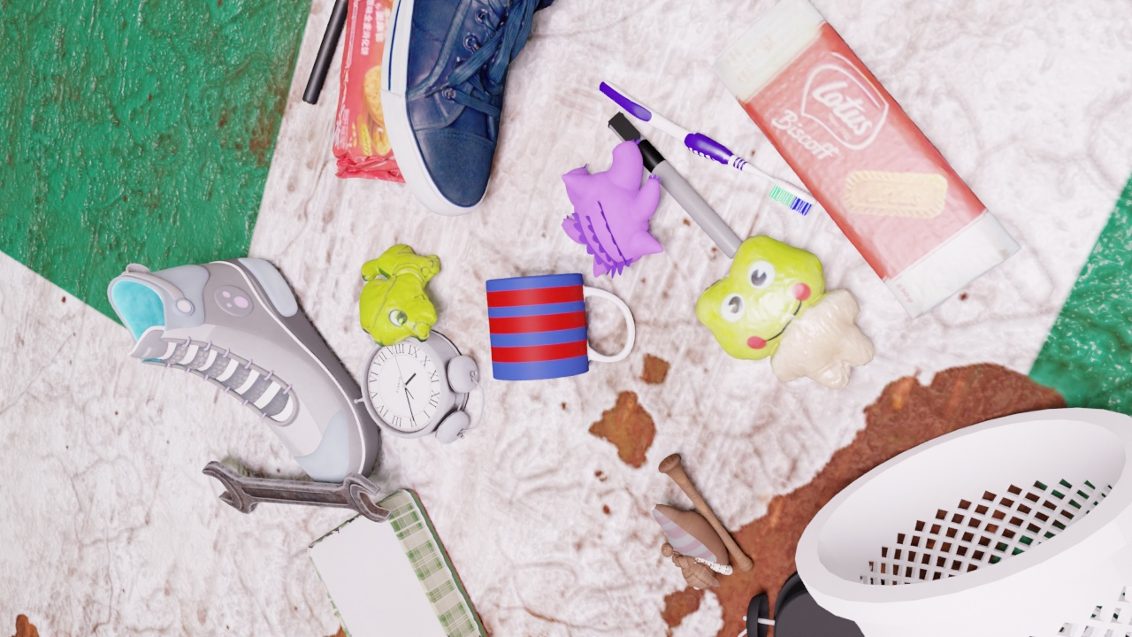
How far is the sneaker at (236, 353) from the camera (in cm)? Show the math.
Edge pixels: (111, 279), (376, 460)
True size across the line of sight ≈ 27.9 cm
Apparent size = √((376 - 111)² + (460 - 279)²) = 321 px
Focal length ≈ 810 px
Distance = focal length · true size / apparent size = 810 · 27.9 / 321 = 70.4 cm
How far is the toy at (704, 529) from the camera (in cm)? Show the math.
Edge pixels: (668, 455), (749, 571)
True size across the line of sight ≈ 10.5 cm
Apparent size = √((749 - 668)² + (571 - 455)²) = 141 px
Distance = focal length · true size / apparent size = 810 · 10.5 / 141 = 60.3 cm
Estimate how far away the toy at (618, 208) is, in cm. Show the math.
Edge pixels: (614, 148), (613, 276)
True size across the line of sight ≈ 9.5 cm
Apparent size = √((614 - 613)² + (276 - 148)²) = 128 px
Distance = focal length · true size / apparent size = 810 · 9.5 / 128 = 60.1 cm
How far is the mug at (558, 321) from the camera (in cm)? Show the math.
Edge pixels: (489, 326), (634, 326)
True size across the line of sight ≈ 11.2 cm
Apparent size = 634 - 489 = 145 px
Distance = focal length · true size / apparent size = 810 · 11.2 / 145 = 62.6 cm
